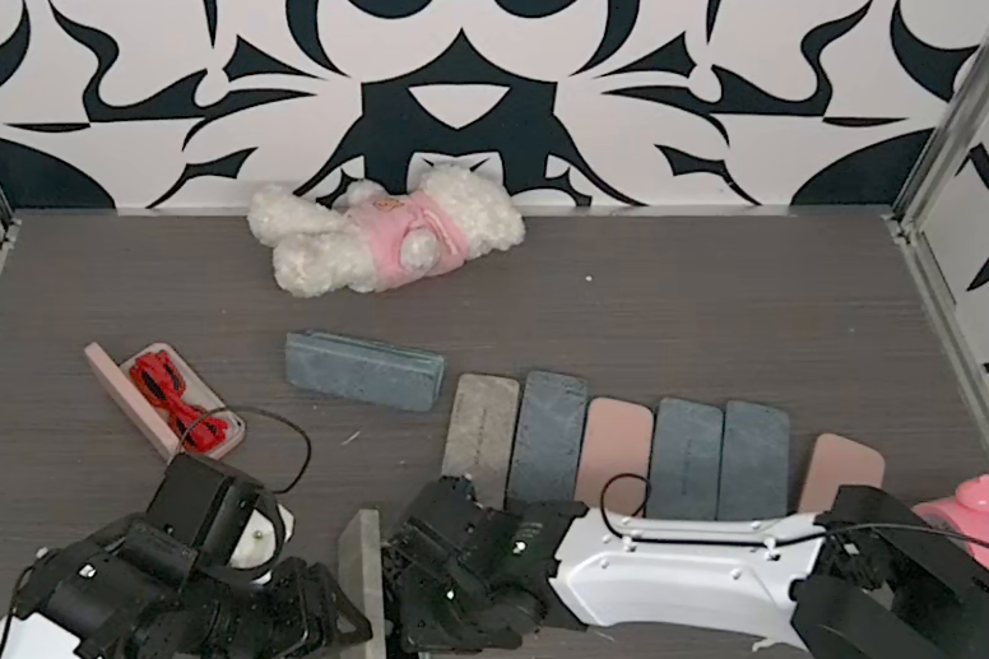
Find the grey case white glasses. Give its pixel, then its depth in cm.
(552, 403), 101.2 cm
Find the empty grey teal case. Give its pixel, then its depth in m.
(347, 367), 0.999 m
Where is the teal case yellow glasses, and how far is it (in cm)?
(483, 422), 99.5 cm
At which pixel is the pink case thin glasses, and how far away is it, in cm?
(617, 431), 99.4 cm
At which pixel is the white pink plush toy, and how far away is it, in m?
(360, 244), 1.071 m
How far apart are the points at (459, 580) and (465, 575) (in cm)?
0.7
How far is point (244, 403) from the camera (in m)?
1.037
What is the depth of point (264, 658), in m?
0.678
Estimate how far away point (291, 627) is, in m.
0.673
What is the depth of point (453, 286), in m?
1.138
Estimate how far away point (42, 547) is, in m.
0.590
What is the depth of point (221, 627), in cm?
64.6
